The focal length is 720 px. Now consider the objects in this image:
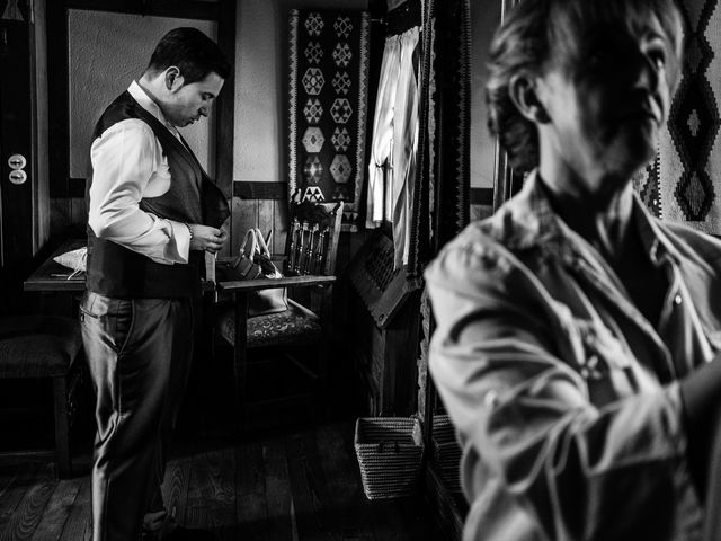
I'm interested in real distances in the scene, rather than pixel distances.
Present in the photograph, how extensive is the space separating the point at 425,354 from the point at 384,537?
0.71m

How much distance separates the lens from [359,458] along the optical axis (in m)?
2.86

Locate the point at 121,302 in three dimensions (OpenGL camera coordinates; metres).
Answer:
(-0.74, -0.10, -2.21)

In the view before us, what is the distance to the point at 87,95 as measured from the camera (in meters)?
4.23

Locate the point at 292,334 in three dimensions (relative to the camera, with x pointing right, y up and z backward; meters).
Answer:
(-0.36, -0.34, -3.83)

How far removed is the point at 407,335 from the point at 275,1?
2340 millimetres

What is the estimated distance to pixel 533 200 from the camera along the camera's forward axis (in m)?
0.86

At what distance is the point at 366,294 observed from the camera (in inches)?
153

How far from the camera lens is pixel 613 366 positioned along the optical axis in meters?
0.77

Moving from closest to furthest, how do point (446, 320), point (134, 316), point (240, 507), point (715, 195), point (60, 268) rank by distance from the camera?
point (446, 320) → point (715, 195) → point (134, 316) → point (240, 507) → point (60, 268)

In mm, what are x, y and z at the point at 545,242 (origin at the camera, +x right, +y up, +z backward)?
(212, 32, -817)

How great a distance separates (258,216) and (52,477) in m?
2.03

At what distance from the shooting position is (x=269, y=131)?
454 centimetres

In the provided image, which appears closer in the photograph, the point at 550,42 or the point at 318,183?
the point at 550,42

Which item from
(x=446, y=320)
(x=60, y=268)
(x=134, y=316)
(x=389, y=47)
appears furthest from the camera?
(x=389, y=47)

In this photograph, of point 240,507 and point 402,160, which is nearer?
point 240,507

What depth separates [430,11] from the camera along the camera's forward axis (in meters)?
2.48

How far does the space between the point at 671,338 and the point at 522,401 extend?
24 cm

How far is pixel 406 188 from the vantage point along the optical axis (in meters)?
3.38

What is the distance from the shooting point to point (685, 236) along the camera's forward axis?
3.20 feet

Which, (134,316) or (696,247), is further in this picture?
(134,316)

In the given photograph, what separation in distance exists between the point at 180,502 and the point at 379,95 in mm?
2403

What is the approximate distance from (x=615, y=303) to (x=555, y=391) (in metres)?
0.16
